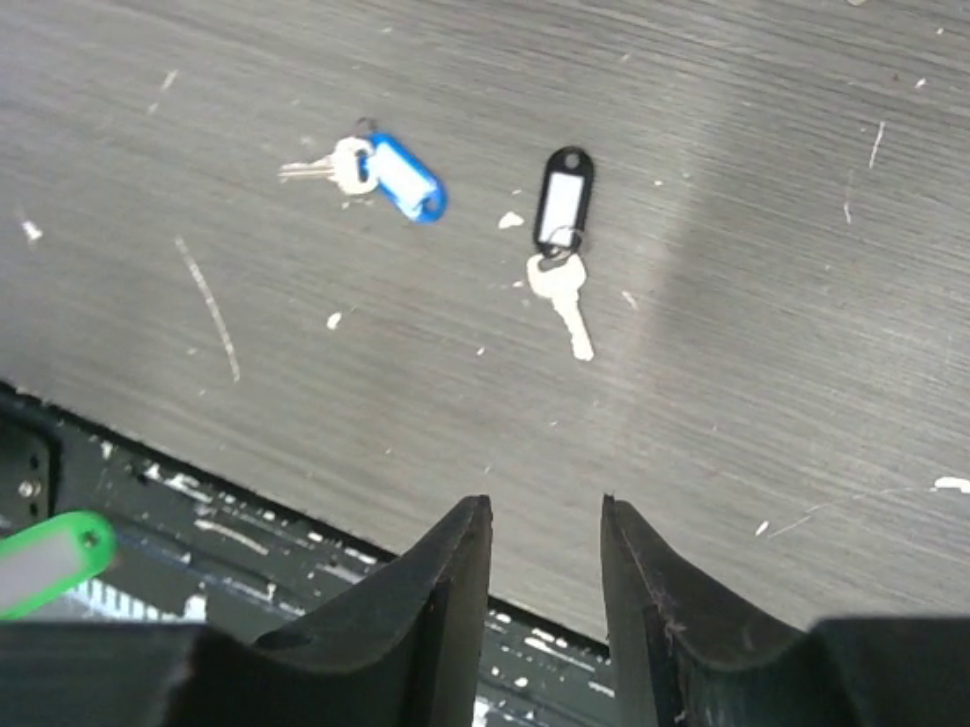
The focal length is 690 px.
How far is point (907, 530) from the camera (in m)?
0.31
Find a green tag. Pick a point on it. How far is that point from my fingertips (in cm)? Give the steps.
Where the fingertips would meet: pixel (543, 513), depth ≈ 14.9 cm
Green tag: pixel (48, 558), depth ≈ 18.4 cm
Forward = object depth - fingertip depth = 18.4 - 14.9 = 3.5 cm
Right of the fingertips ≈ -13.4 cm
Down from the fingertips ≈ 1.7 cm
Distance = sqrt(forward^2 + right^2 + down^2) = sqrt(3.5^2 + (-13.4)^2 + 1.7^2) = 14.0 cm
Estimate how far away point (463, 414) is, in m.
0.35
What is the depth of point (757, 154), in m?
0.28
